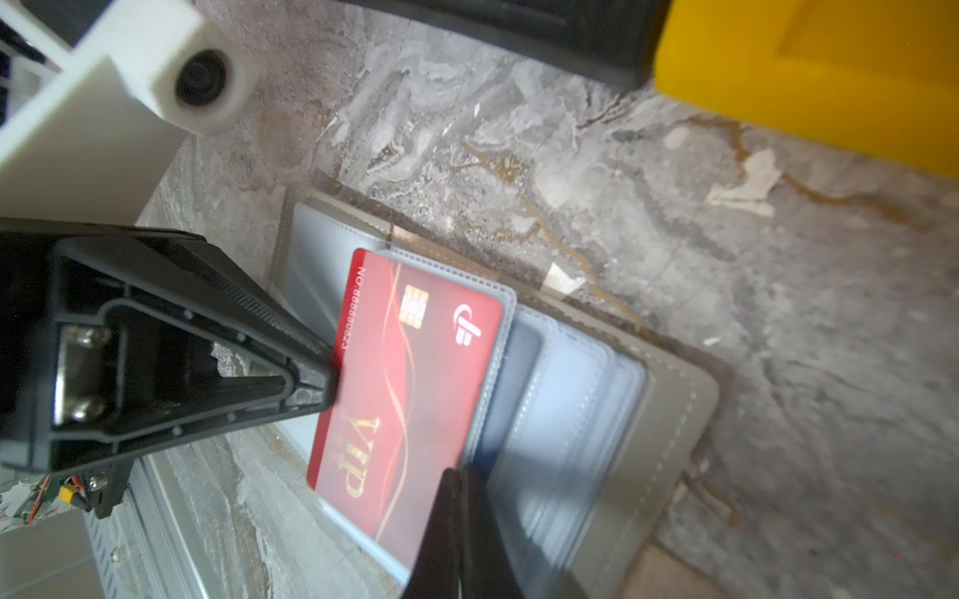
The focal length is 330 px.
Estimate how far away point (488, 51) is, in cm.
10.9
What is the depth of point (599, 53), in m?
0.06
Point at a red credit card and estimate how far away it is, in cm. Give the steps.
Pixel: (417, 329)
Edge pixels: (356, 525), (431, 274)
Size in pixels = √((431 − 356)² + (525 − 274)²) = 262 px
True size ≈ 8.4 cm
Depth = focal length × true size / size in pixels = 330 × 8.4 / 262 = 10.6 cm
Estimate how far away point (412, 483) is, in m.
0.10
